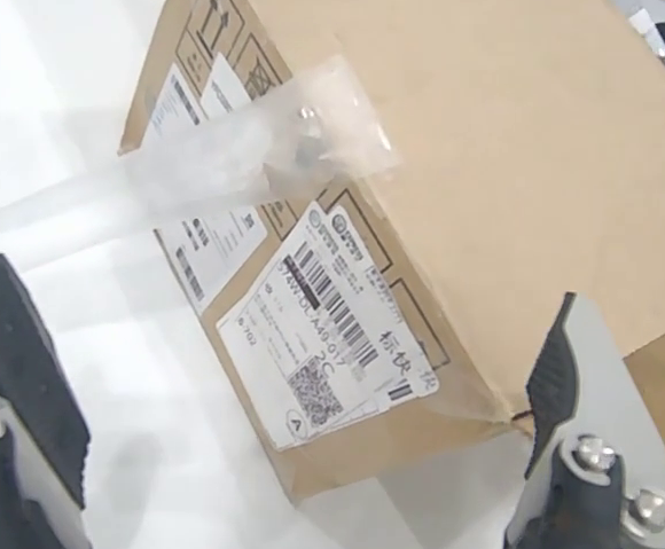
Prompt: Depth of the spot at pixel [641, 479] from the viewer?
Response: 3.5 inches

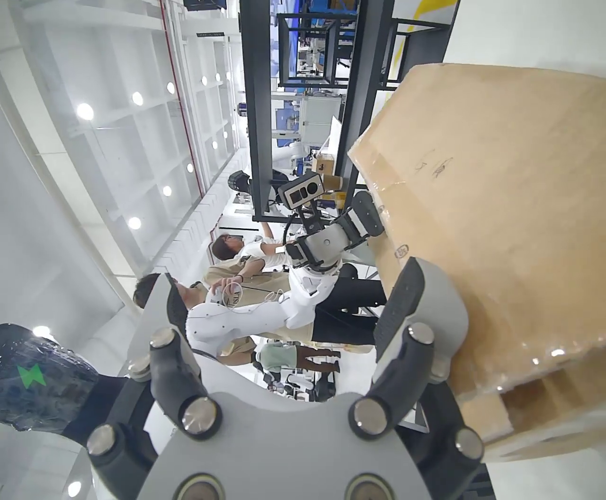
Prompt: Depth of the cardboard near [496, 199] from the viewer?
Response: 4.0 inches

